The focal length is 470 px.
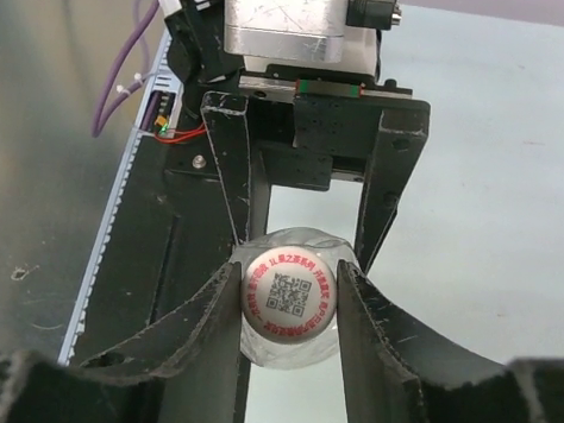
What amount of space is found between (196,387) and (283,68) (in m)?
0.17

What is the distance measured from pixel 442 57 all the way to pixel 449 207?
0.812 feet

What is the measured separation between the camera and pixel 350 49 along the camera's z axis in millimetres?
194

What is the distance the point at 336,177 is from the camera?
28.7 centimetres

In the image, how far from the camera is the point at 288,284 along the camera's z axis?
136 mm

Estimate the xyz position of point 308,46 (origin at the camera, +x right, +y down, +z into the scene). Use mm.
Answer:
(9, -56, 159)

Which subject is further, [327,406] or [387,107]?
[327,406]

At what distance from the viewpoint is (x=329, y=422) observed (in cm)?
38.3

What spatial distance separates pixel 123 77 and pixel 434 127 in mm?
383

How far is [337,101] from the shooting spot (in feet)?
0.68

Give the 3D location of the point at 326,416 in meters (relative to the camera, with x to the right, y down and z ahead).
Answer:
(0.037, 0.172, 0.385)

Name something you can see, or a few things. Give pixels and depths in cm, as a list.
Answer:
- white cap [288,295]: 13.6 cm

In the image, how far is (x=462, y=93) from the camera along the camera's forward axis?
600 mm

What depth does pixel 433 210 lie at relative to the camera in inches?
19.71

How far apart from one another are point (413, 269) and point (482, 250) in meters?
0.08

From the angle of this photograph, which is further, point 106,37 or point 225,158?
point 106,37

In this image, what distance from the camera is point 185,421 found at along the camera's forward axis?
0.07 meters

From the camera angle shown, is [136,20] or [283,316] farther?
[136,20]
